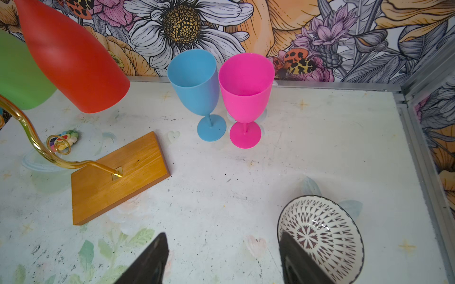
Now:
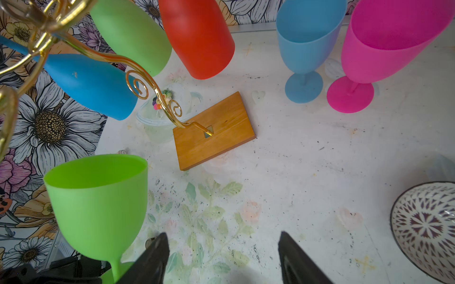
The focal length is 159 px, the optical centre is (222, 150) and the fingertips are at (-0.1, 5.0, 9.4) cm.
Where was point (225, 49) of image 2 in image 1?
[114, 85]
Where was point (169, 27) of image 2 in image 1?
[37, 55]
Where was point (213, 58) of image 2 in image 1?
[99, 92]
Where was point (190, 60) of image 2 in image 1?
[71, 91]
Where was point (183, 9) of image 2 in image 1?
[53, 40]
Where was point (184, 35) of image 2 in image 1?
[58, 66]
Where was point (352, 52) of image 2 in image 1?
[225, 97]
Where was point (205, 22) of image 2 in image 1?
[83, 57]
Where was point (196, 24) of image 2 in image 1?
[71, 57]
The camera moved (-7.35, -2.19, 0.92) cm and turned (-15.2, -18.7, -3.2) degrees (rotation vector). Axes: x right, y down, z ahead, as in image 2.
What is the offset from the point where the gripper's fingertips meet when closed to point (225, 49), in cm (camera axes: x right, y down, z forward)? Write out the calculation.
Match in image 1: (114, 85)
Lens distortion: small
Corrected for the turn = (114, 85) rotated by (15.2, 18.7, 3.2) degrees = (173, 39)
Shift in x = 173 - 225 = -52 px
Pixels from centre = 173 - 222 = -49 px
Depth = (focal length * move right - pixels from centre * move ahead) / shift = (159 * (-7.35) - (-49) * 0.92) / (-52) = (-1168.65 - (-45.08)) / (-52) = -1123.57 / (-52) = 21.6 cm
Right of the camera ≈ 0.3 cm
Down from the camera ≈ -12.9 cm
Offset = (right, down, depth) - fingertips = (0.3, -12.9, 21.6) - (-0.1, 5.0, 9.4) = (0.4, -17.9, 12.2) cm
If I closed now, would that point be between the fingertips? no
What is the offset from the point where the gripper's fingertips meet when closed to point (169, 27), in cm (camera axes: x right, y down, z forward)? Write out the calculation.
Match in image 1: (37, 55)
Lens distortion: small
Corrected for the turn = (37, 55) rotated by (15.2, 18.7, 3.2) degrees = (112, 16)
Shift in x = 112 - 169 = -57 px
Pixels from centre = 112 - 222 = -110 px
Depth = (focal length * move right - pixels from centre * move ahead) / shift = (159 * (-7.35) - (-110) * 0.92) / (-57) = (-1168.65 - (-101.2)) / (-57) = -1067.45 / (-57) = 18.7 cm
Right of the camera ≈ -6.3 cm
Down from the camera ≈ -13.5 cm
Offset = (right, down, depth) - fingertips = (-6.3, -13.5, 18.7) - (-0.1, 5.0, 9.4) = (-6.2, -18.5, 9.3) cm
If I closed now, would that point be between the fingertips? no
